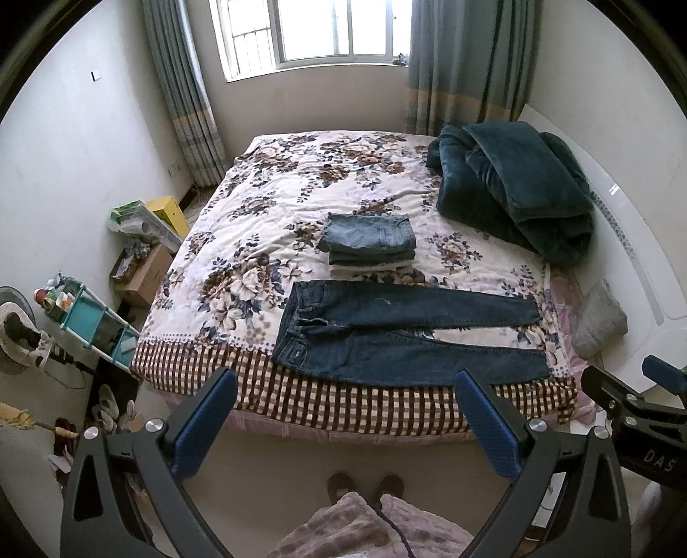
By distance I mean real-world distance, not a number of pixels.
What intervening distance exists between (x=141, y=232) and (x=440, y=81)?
2.242 metres

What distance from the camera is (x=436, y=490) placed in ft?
2.798

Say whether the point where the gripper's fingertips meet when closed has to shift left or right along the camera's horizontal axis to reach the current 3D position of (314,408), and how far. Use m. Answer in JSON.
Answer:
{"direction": "left", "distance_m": 0.086}

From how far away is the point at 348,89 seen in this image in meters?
1.481

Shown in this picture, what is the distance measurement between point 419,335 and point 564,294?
0.728 metres

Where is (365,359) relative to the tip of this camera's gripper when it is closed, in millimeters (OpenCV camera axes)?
(57, 163, 611)

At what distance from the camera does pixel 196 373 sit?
723mm

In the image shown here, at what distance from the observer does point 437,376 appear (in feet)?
2.296

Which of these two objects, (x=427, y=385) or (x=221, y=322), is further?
(x=221, y=322)

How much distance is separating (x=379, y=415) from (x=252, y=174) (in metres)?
1.390

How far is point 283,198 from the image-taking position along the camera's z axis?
119.9cm

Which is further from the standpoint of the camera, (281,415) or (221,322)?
(221,322)

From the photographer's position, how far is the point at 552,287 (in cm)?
86.0

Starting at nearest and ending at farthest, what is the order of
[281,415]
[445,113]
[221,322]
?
[281,415] < [221,322] < [445,113]

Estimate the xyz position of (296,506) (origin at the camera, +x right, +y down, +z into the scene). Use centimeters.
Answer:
(-20.9, 93.2, 83.8)

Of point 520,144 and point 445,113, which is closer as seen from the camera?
point 520,144

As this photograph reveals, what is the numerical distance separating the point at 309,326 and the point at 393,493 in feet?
2.665

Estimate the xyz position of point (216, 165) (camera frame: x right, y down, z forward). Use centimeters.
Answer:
(-115.4, -112.0, 196.4)

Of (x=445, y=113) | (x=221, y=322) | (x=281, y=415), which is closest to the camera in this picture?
(x=281, y=415)

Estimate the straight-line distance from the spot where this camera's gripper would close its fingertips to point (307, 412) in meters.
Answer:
0.622

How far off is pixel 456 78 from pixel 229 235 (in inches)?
68.74

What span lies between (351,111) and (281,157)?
70.1cm

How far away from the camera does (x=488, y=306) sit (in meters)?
0.829

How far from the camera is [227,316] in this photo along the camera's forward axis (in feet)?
2.755

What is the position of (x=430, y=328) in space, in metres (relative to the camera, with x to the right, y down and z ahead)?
(0.269, 0.118, 0.798)

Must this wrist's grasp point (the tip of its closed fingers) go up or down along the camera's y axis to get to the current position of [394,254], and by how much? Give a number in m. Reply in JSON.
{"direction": "up", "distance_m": 0.157}

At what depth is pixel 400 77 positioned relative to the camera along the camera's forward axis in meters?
1.354
